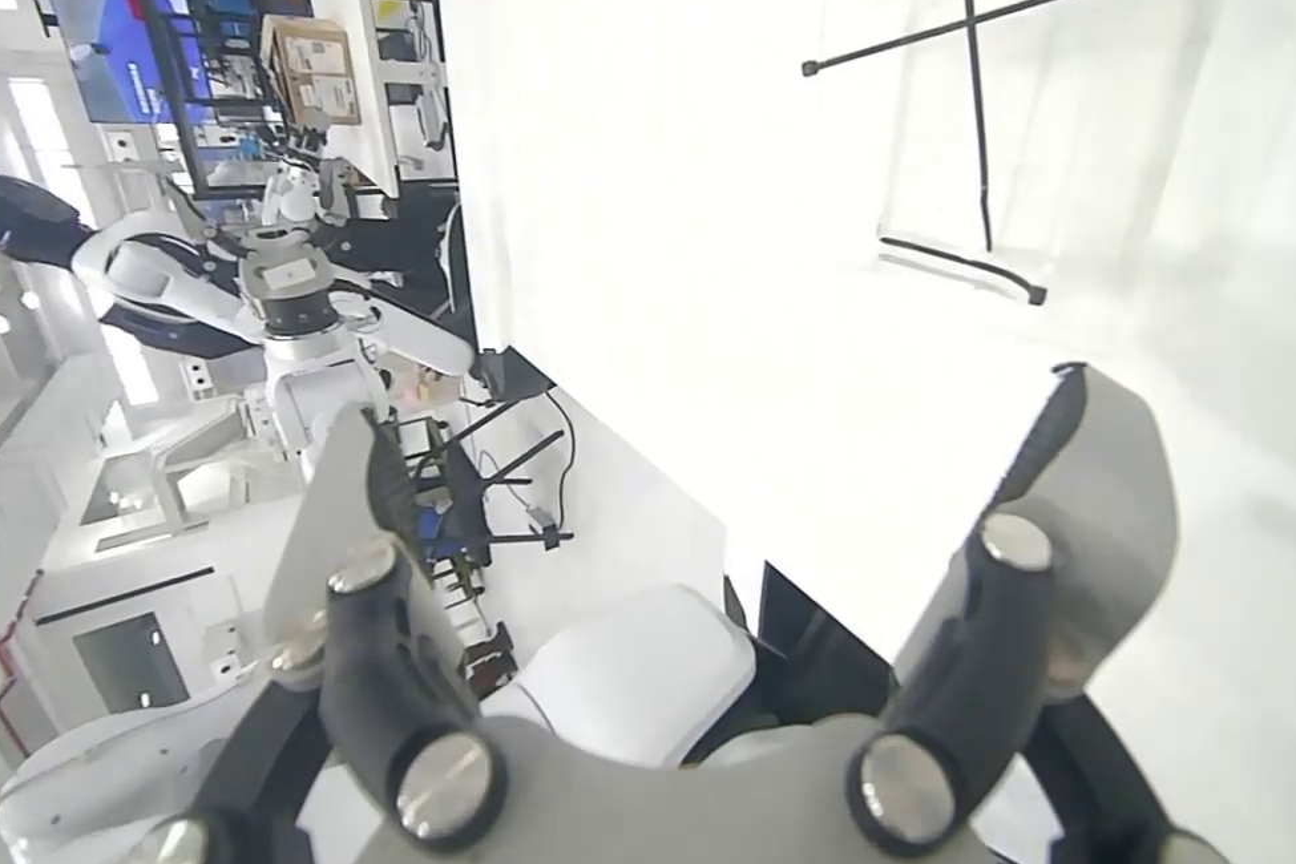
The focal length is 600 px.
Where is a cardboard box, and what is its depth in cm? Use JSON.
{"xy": [306, 56], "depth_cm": 148.6}
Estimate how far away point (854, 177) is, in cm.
25.7
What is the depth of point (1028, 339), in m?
0.209
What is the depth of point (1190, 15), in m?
0.159
